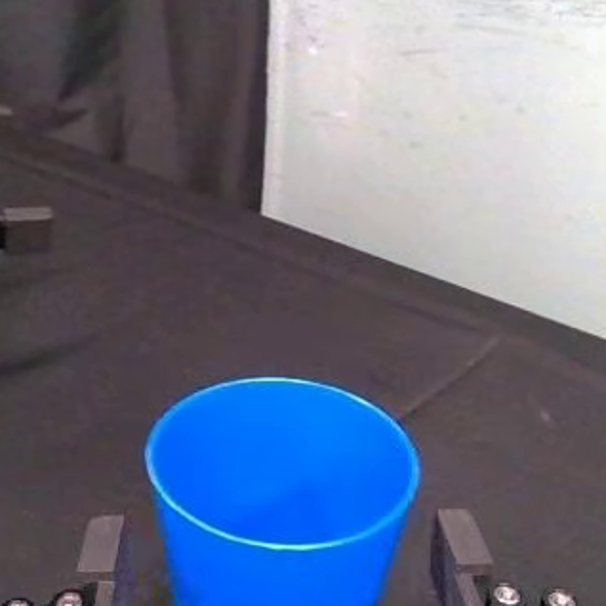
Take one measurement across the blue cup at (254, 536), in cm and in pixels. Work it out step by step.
Actual size ≈ 5.3 cm
Endpoints: (166, 545), (403, 523)
Apparent size = √((403 - 166)² + (545 - 523)²) = 238 px
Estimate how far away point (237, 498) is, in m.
0.22
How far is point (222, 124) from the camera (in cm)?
85.4
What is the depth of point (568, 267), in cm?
69.6
